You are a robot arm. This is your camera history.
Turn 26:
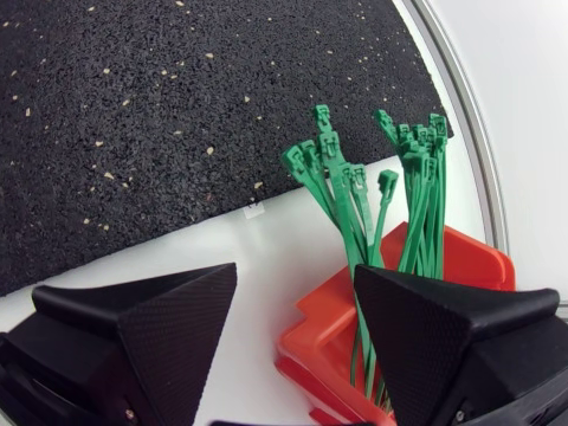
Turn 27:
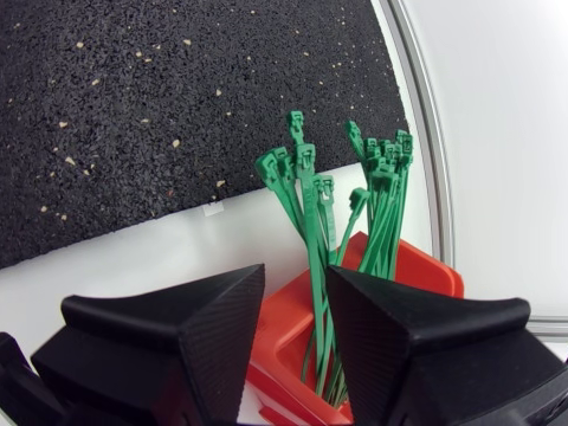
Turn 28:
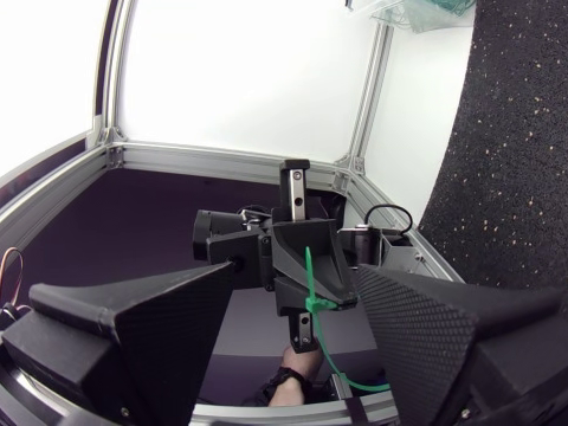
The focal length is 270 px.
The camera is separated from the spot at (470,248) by 33.8 cm.
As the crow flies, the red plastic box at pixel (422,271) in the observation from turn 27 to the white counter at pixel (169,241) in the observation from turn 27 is 17.7 cm.
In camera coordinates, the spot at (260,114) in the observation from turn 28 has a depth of 72.7 cm.
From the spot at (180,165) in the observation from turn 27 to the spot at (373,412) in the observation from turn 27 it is 15.0 cm.
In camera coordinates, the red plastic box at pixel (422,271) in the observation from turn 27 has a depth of 17.8 cm.
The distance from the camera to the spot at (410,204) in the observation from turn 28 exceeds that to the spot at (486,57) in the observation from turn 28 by 24.7 cm.
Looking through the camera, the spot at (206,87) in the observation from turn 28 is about 67.3 cm away.
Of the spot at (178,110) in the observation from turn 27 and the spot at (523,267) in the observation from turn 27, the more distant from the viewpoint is the spot at (523,267) in the observation from turn 27.
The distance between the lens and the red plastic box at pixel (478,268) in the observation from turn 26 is 15.1 cm.
